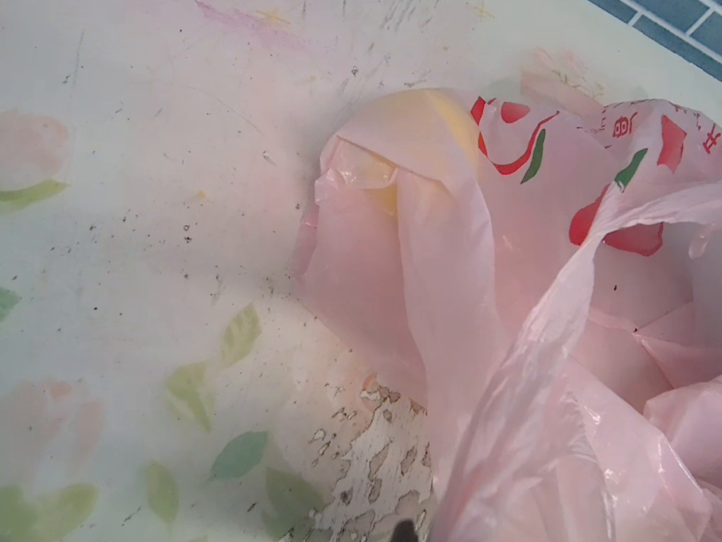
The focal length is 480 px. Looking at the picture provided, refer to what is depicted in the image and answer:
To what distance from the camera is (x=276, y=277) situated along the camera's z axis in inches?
10.69

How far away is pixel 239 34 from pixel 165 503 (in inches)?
10.63

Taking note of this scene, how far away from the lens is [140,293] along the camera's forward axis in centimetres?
25.1

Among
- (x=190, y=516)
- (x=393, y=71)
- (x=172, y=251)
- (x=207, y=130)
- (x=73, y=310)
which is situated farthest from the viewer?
(x=393, y=71)

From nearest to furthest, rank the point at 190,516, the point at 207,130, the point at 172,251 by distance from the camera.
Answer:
the point at 190,516, the point at 172,251, the point at 207,130

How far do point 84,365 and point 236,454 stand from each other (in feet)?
0.251

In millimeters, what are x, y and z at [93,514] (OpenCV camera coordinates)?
(-106, 91, 211)

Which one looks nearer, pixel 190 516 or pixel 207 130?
pixel 190 516

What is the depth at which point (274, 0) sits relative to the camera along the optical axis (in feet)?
1.187

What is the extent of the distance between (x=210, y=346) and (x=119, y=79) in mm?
162

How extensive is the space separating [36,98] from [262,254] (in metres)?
0.141

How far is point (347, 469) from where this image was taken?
0.240 meters

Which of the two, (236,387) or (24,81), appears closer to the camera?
(236,387)

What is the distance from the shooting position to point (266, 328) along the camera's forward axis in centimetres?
25.9

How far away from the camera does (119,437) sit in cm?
22.4

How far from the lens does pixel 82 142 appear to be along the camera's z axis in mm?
277

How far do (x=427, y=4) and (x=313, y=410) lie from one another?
0.338 meters

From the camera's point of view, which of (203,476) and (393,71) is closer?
(203,476)

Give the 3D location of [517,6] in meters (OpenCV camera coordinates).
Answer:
(0.156, -0.244, 0.453)

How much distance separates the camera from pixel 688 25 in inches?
20.21

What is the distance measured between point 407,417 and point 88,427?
145mm

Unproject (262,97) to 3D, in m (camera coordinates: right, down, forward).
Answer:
(-0.062, -0.105, 0.321)

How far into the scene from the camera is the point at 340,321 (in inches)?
10.55
